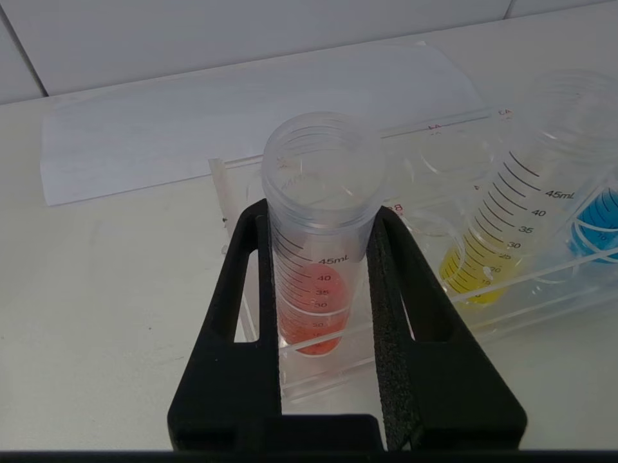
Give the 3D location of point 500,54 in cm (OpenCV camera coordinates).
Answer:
(15.9, -14.8, 35.4)

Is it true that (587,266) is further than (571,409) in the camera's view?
Yes

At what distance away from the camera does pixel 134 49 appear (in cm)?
29.6

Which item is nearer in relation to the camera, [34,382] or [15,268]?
[34,382]

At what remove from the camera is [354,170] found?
108 millimetres

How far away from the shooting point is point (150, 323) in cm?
20.2

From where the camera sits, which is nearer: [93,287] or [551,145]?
[551,145]

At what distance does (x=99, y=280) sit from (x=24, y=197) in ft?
0.273

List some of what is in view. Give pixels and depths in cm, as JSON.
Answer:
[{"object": "blue-liquid tube", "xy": [615, 218], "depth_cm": 18.2}]

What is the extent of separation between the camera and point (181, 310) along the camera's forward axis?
0.206m

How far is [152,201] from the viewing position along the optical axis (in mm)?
245

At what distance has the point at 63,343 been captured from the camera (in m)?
0.193

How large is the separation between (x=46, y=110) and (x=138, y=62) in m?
0.077

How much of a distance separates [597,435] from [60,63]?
0.381 m

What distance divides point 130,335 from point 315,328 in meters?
0.103

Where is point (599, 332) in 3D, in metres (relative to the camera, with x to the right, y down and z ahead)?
(0.144, 0.050, 0.215)

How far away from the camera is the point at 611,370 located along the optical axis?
0.204 meters

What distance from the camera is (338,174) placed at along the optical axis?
0.109 metres
